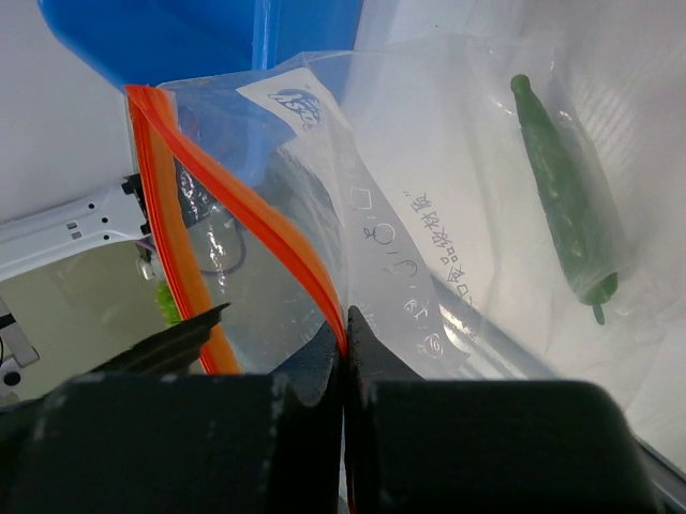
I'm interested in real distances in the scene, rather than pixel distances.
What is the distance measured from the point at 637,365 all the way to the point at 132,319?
2.483 m

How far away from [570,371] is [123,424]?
418 mm

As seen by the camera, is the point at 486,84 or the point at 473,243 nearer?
the point at 486,84

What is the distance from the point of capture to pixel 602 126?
28.0cm

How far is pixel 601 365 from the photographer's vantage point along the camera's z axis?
35.7 centimetres

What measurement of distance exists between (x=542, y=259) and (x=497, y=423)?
34.4cm

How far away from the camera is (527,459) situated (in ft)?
0.103

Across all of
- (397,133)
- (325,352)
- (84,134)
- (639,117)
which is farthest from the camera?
(84,134)

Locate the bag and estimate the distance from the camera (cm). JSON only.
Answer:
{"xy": [450, 161], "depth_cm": 35.7}

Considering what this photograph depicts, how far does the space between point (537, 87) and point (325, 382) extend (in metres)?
0.290

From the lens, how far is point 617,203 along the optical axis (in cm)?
29.5

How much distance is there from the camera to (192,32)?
502mm

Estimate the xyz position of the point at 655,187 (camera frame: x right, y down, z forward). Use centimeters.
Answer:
(20.2, -4.5, 27.7)

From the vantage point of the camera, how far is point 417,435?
0.107 feet

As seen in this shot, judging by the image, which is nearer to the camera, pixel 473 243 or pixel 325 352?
pixel 325 352

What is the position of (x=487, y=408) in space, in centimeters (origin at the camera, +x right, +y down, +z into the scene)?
(1.1, 1.2, 3.4)

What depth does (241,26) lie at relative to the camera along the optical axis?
1.519 feet

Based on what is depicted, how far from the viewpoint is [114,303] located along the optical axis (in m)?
2.274
